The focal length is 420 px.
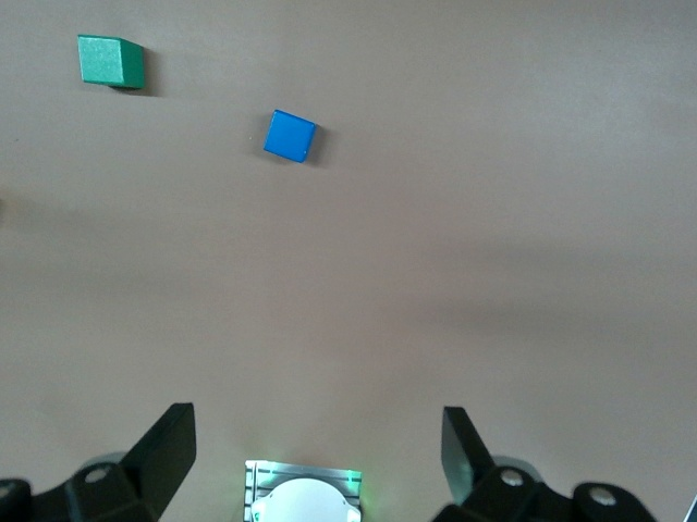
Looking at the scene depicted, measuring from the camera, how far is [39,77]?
1.729 feet

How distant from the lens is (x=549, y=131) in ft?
1.781

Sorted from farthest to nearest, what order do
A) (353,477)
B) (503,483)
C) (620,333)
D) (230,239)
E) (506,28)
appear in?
(353,477) > (620,333) > (230,239) > (506,28) > (503,483)

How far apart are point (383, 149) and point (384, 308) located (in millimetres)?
226

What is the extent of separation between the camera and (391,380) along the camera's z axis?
655 millimetres

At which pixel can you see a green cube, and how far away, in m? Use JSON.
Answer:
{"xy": [110, 60], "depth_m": 0.473}

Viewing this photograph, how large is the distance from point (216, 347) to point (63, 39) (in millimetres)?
449

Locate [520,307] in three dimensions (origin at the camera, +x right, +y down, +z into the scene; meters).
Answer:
(0.248, 0.066, 0.618)

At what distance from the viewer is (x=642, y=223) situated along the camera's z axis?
0.579 metres

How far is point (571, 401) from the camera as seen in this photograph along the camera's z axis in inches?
26.24

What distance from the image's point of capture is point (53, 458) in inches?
27.80

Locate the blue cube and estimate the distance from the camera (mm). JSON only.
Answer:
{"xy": [289, 137], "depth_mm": 498}

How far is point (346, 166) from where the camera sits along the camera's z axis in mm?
559

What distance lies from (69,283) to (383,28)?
56.0 centimetres

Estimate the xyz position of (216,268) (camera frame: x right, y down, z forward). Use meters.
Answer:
(-0.193, 0.008, 0.602)

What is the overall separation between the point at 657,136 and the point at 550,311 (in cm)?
27.0

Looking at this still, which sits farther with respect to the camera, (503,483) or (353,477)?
(353,477)

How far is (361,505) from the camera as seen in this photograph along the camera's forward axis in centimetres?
73.2

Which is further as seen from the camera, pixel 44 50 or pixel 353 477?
pixel 353 477
